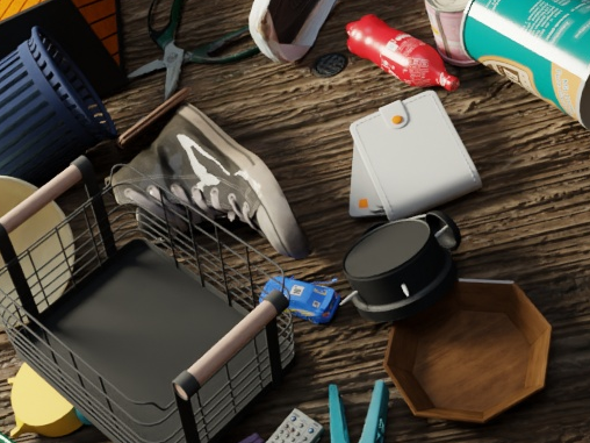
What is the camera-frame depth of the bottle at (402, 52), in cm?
104.3
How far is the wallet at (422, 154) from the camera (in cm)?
96.9
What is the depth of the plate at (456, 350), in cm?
82.9
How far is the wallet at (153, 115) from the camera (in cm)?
108.7
